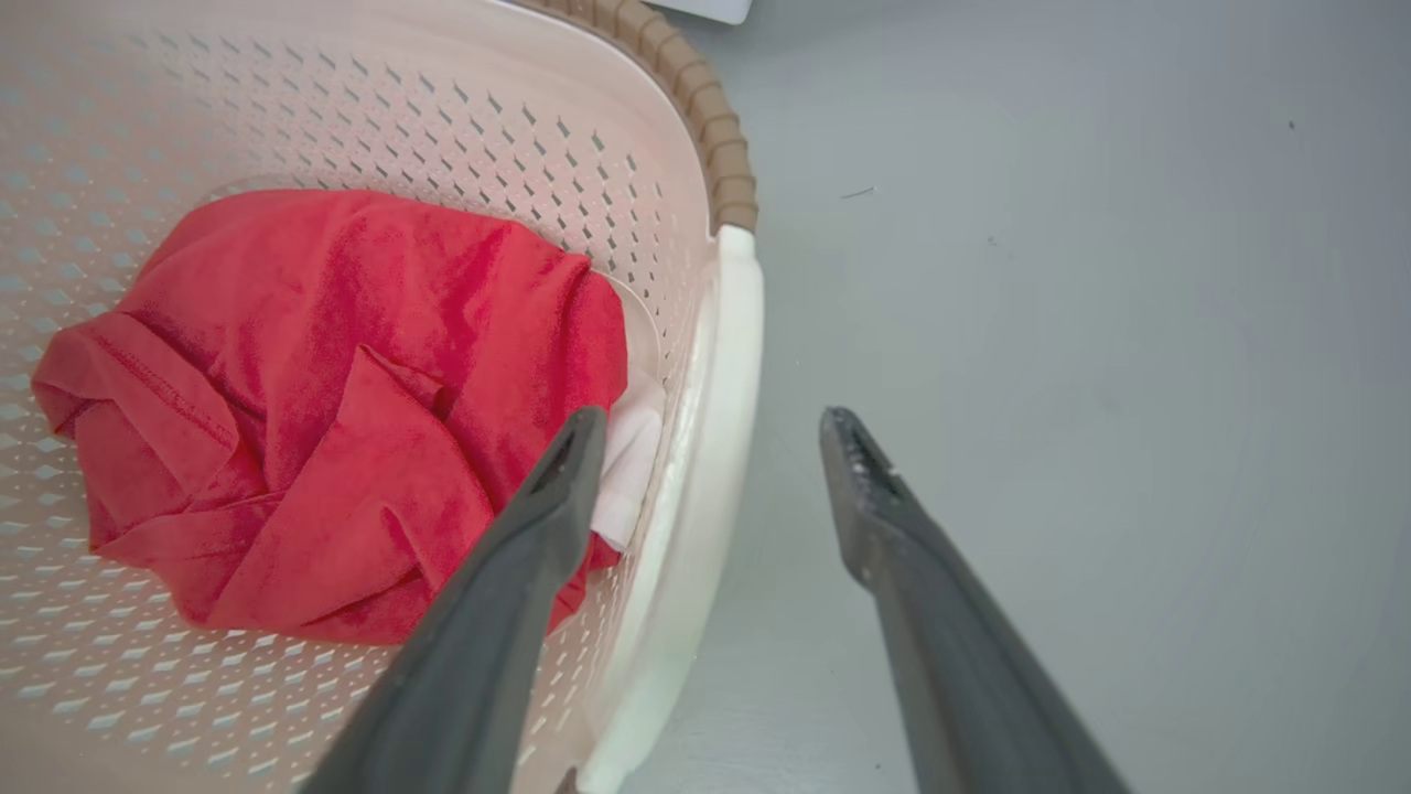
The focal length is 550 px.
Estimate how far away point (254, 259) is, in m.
0.205
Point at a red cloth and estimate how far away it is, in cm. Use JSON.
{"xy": [332, 332], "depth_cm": 21.1}
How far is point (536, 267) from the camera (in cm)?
24.1
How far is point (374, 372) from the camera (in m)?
0.208
